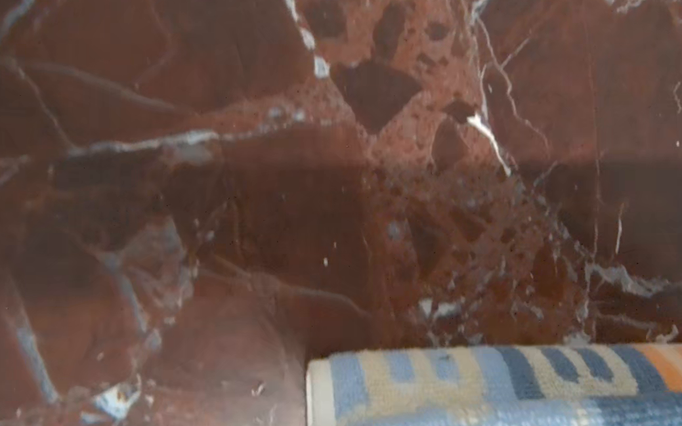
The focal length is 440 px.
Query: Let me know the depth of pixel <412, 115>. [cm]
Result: About 16.1 cm.
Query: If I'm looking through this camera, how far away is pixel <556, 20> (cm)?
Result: About 17.4 cm.
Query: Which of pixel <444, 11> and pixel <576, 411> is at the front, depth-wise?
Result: Pixel <576, 411>.
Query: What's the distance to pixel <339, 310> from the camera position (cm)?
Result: About 15.8 cm.
